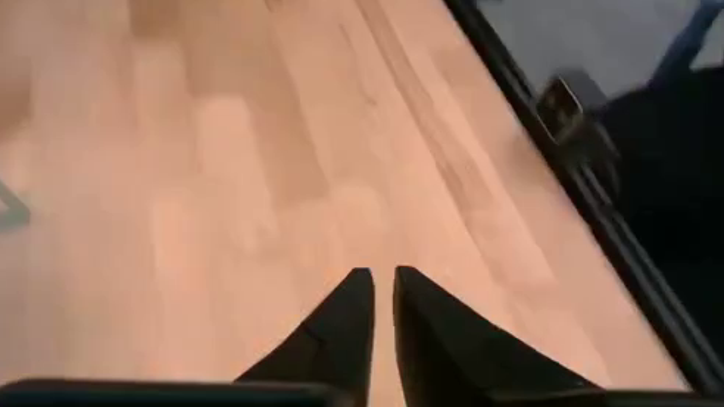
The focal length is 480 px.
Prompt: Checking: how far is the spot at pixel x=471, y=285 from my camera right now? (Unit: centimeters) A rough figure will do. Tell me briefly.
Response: The camera sees the spot at pixel x=471, y=285 at a depth of 38 cm.

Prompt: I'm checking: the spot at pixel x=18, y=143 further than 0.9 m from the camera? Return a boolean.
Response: False

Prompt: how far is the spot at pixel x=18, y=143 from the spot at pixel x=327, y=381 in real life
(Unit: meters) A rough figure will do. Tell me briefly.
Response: The distance from the spot at pixel x=327, y=381 to the spot at pixel x=18, y=143 is 0.46 m.

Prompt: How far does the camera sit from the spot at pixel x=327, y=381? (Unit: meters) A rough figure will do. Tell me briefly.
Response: Relative to the camera, the spot at pixel x=327, y=381 sits at a depth of 0.06 m.

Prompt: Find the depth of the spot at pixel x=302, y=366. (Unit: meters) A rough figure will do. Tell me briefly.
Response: The spot at pixel x=302, y=366 is at a depth of 0.06 m.

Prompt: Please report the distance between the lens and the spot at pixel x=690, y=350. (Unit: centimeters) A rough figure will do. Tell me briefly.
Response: The spot at pixel x=690, y=350 has a depth from the camera of 36 cm.

